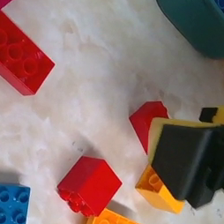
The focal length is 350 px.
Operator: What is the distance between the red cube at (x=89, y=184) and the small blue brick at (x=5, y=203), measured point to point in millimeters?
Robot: 71 mm
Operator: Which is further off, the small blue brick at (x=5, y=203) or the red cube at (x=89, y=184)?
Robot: The red cube
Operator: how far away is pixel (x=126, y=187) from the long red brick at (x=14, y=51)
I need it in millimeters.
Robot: 180 mm
